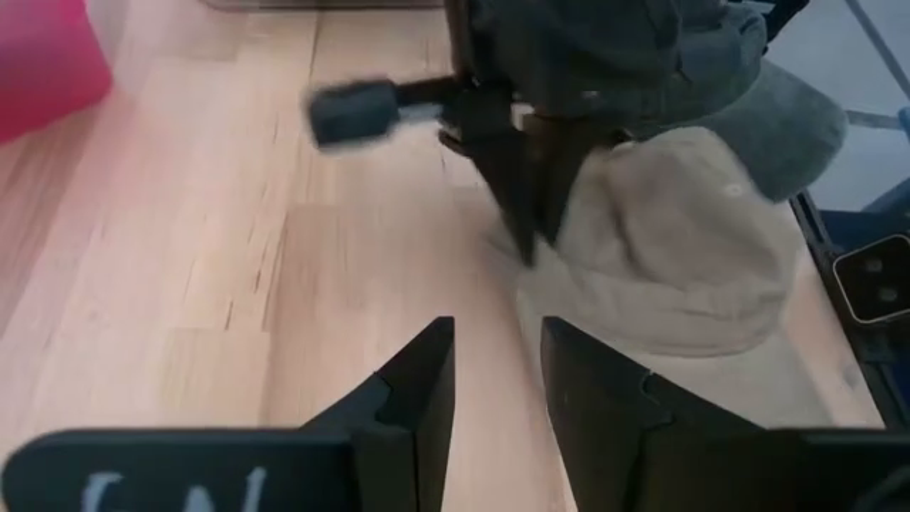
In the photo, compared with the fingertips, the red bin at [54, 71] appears higher.
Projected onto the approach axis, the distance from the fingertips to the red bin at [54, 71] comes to 0.16 m.
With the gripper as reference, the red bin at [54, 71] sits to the left.
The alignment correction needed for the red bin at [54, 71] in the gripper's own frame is 0.22 m to the left and 0.07 m up.
